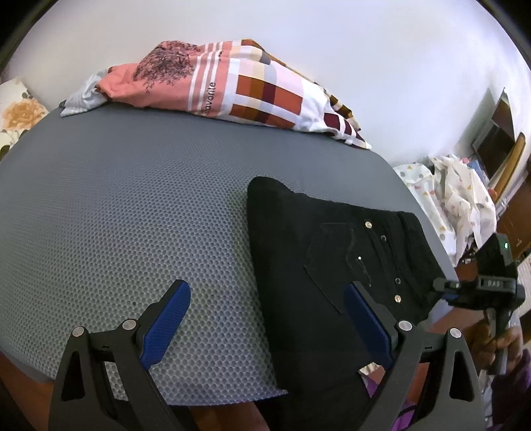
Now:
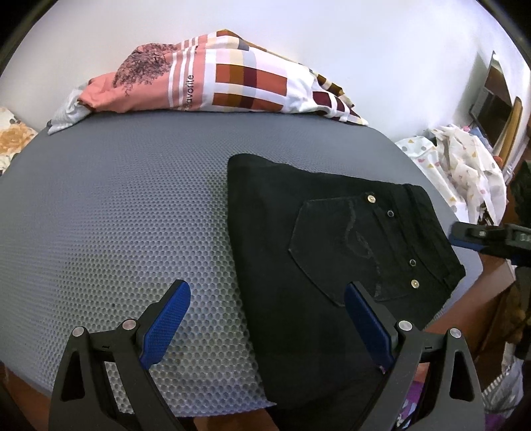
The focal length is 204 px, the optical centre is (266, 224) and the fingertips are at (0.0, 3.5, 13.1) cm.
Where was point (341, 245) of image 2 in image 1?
[343, 264]
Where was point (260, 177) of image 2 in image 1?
[281, 201]
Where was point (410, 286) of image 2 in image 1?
[393, 301]
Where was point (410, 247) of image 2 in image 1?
[398, 269]
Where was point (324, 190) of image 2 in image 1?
[332, 215]
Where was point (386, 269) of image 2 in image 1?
[376, 285]
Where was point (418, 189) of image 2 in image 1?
[411, 216]
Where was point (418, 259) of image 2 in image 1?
[404, 278]
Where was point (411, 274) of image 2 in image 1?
[395, 290]
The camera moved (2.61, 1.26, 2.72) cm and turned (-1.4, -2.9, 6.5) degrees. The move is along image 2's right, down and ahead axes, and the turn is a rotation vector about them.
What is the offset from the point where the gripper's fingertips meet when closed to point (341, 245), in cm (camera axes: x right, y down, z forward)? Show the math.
Same point in image 1: (343, 264)
Lens distortion: too large to triangulate
Depth by eye ≈ 18.1 cm
Right of the camera ≈ 7.0 cm
Down from the camera ≈ 2.0 cm
From the fingertips = (right, down, depth) − fingertips = (7.0, 2.0, 18.1) − (0.0, 3.5, 13.1) = (7.0, -1.5, 5.0) cm
Would the fingertips close on that exact spot? no
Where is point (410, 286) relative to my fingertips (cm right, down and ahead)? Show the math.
Same point in image 1: (393, 301)
Lens distortion: too large to triangulate
Depth by eye ≈ 16.1 cm
Right of the camera ≈ 14.5 cm
Down from the camera ≈ 6.3 cm
From the fingertips = (right, down, depth) − fingertips = (14.5, 6.3, 16.1) − (0.0, 3.5, 13.1) = (14.5, 2.8, 3.0) cm
Would the fingertips close on that exact spot? no
